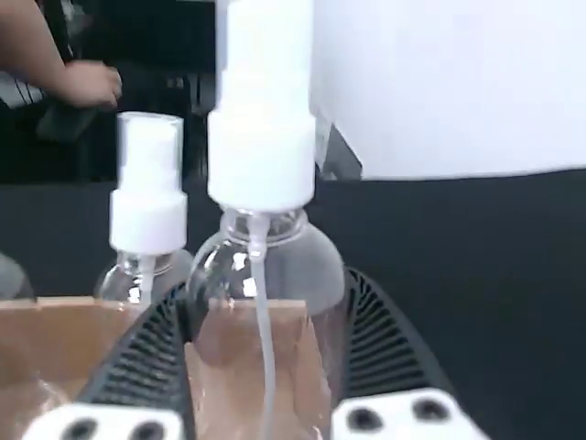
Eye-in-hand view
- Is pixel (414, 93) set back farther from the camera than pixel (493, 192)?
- Yep.
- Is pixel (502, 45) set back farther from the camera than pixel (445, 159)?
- Nope.
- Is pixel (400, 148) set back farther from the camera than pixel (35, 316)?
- Yep.
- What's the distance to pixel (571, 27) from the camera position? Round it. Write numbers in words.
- Forty-nine centimetres.
